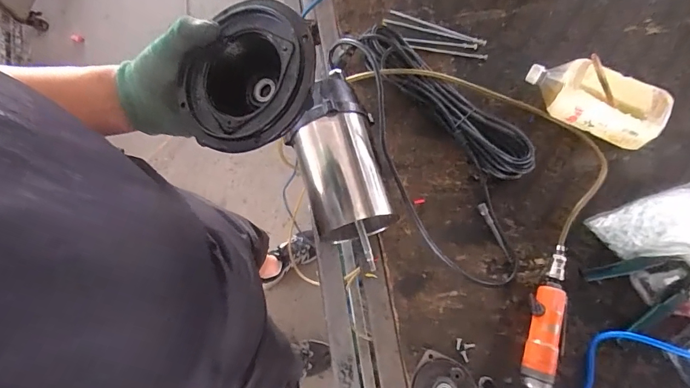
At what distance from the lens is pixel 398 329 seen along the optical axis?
0.590 m

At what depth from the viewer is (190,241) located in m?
0.350

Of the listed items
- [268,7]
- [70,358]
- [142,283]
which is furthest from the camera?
[268,7]

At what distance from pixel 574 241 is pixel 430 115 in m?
0.305

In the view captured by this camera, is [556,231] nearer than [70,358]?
No

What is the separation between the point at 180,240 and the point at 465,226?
449mm

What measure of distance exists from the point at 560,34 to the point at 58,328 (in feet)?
2.884

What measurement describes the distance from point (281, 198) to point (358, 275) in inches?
37.57

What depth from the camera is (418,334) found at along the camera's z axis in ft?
1.921

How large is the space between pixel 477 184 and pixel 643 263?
10.03 inches

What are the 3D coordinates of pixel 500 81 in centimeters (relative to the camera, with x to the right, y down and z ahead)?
(28.9, -20.8, 74.2)

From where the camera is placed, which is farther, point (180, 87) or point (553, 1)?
point (553, 1)

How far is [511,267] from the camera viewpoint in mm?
604

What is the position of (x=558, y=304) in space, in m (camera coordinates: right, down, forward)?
(0.297, 0.154, 0.555)

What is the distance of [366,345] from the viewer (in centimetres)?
58.9

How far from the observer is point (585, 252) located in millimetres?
621

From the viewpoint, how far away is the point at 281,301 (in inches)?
57.85

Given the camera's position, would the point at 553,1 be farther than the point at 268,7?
Yes

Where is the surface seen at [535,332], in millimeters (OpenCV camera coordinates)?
(263, 192, 552)

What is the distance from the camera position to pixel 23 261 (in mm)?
200

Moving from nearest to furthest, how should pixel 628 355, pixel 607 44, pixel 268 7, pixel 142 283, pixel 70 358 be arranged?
pixel 70 358 < pixel 142 283 < pixel 268 7 < pixel 628 355 < pixel 607 44

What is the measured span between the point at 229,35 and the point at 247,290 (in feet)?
0.979

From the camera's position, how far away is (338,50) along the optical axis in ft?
2.359
